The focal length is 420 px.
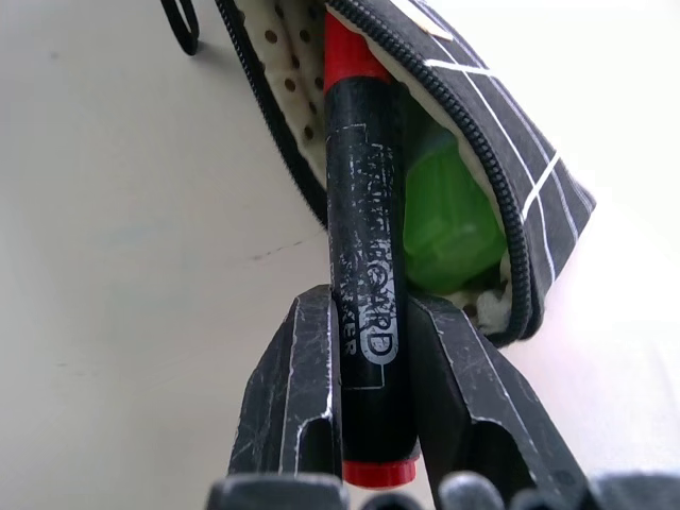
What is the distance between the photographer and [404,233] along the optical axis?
0.319ft

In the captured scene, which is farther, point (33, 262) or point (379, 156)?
point (33, 262)

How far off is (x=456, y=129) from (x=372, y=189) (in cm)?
2.3

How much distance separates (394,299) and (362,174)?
1.14 inches

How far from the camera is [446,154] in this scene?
0.10 metres

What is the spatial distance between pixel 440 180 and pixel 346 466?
6.7 cm

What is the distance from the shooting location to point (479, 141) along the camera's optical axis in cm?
9.2

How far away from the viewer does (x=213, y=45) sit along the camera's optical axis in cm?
16.8

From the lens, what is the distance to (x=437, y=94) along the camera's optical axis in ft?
0.30

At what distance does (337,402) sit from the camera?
0.199 ft

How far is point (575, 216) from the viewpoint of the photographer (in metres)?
0.14

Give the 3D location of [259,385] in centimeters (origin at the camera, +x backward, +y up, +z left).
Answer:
(-6.3, -2.0, 1.1)

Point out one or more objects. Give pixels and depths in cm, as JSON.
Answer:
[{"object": "red marker", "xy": [366, 256], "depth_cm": 9.1}, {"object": "highlighter", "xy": [452, 219], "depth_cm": 10.5}]

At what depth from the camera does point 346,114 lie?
9.8cm

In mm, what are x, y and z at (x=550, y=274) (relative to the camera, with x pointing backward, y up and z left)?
(-115, -6, -60)

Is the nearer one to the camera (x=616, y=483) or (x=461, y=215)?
(x=616, y=483)

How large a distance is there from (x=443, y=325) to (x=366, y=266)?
22 mm

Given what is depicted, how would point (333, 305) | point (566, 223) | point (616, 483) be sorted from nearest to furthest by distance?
point (616, 483), point (333, 305), point (566, 223)
